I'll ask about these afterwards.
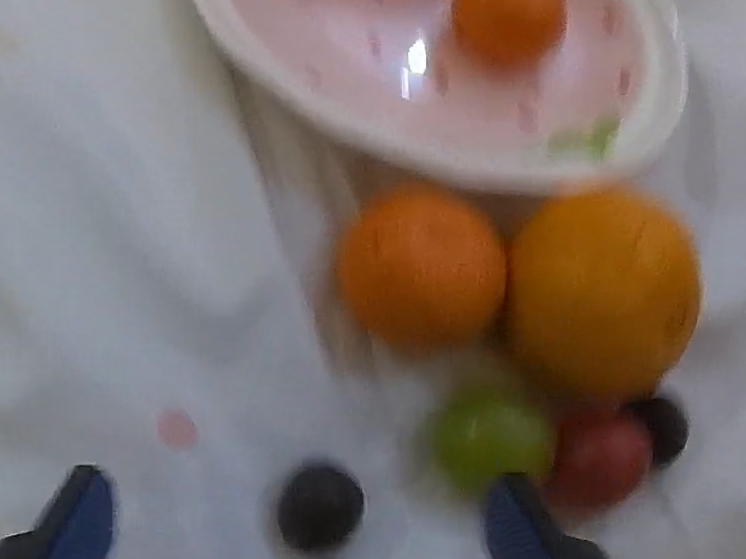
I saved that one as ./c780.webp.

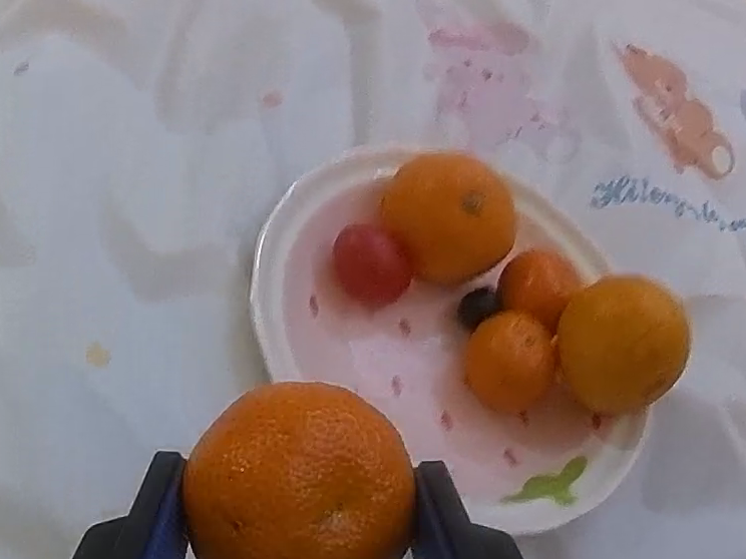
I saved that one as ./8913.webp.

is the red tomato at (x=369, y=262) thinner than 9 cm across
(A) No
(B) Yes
(B)
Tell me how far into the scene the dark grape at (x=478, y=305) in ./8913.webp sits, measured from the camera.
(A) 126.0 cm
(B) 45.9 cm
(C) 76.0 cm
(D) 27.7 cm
(D)
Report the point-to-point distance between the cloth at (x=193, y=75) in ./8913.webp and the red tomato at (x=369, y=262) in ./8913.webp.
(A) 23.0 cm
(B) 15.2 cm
(B)
